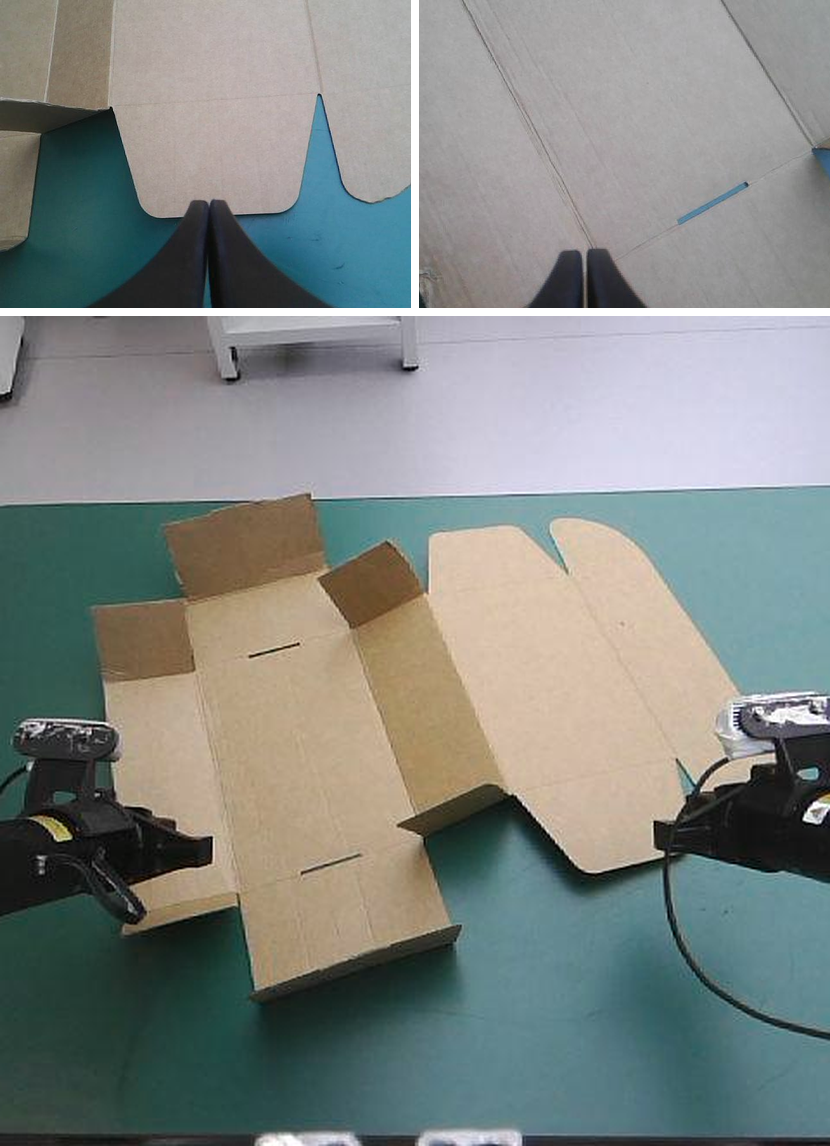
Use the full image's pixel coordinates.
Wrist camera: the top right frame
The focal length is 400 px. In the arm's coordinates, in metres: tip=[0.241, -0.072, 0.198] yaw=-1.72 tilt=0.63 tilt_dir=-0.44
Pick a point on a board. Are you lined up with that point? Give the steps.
Board: at (608, 121)
Where the gripper would land if lowered straight down: (542, 275)
Error right in the picture ≈ 0.046 m
Error up in the picture ≈ 0.102 m
Picture right, in the arm's axes = (cos(yaw), sin(yaw)) = (cos(-1.72), sin(-1.72)) = (-0.149, -0.989)
Picture up, in the arm's axes = (-sin(yaw), cos(yaw)) = (0.989, -0.149)
Move = error right × picture right + error up × picture up = 0.046 × (-0.149, -0.989) + 0.102 × (0.989, -0.149) = (0.094, -0.061) m
New position = tip + move = (0.241, -0.072) + (0.094, -0.061) = (0.335, -0.133) m
Length of the move = √(0.094² + (-0.061)²) = 0.112 m
Lined up (within 0.02 m)? 0.112 ≥ 0.02, so no
